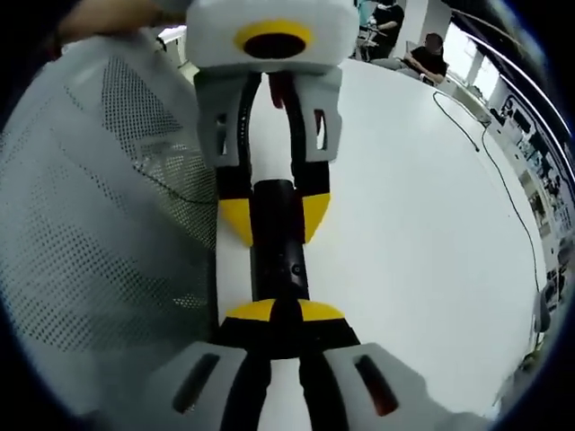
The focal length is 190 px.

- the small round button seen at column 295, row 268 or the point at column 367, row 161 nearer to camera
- the small round button seen at column 295, row 268
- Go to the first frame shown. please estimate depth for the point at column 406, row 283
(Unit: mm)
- around 142 mm
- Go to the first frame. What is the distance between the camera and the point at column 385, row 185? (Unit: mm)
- around 195 mm
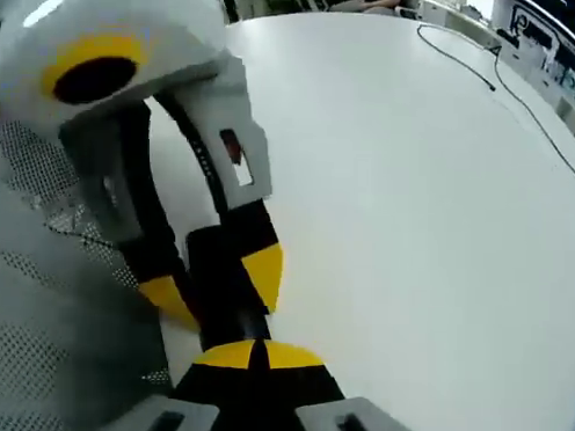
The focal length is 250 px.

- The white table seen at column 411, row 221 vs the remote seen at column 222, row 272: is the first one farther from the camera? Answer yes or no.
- yes
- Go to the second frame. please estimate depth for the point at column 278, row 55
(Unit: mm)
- around 343 mm
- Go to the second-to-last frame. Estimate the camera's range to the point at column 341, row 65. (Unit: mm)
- around 434 mm
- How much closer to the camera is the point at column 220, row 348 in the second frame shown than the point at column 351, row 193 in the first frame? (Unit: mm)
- 97 mm
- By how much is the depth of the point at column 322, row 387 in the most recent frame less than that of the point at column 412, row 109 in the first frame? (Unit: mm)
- 254 mm
